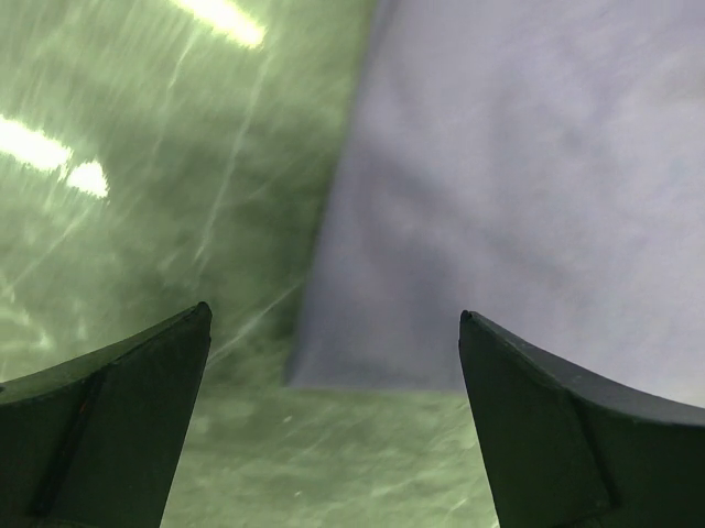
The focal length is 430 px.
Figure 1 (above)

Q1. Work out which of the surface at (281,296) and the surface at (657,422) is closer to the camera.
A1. The surface at (657,422)

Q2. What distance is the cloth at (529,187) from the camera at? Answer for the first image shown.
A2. 17.4 centimeters

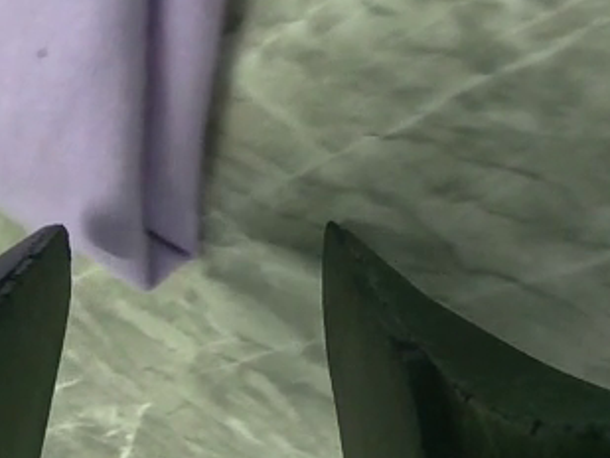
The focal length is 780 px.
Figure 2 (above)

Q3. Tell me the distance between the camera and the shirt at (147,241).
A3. 16.1 centimeters

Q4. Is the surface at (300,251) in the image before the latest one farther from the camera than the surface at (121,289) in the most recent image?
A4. No

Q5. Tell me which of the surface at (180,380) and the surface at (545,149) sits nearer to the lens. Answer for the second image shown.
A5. The surface at (545,149)

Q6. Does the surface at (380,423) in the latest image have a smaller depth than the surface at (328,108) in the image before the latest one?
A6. Yes

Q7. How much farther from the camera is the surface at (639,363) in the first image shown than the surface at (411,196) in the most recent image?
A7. 9.3 centimeters

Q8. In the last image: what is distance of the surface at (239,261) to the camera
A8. 16.9 centimeters

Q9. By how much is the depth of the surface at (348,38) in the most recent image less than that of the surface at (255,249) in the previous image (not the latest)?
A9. 2.5 centimeters

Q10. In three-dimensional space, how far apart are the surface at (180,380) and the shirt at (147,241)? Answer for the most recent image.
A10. 5.6 centimeters

